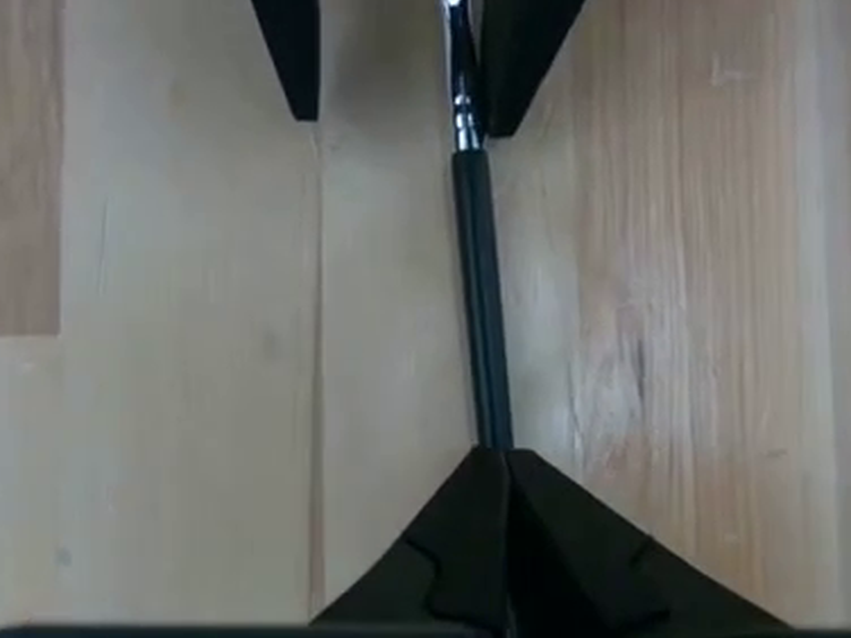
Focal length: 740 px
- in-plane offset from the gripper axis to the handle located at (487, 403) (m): left: 0.002, up: 0.006
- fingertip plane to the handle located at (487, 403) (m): 0.014
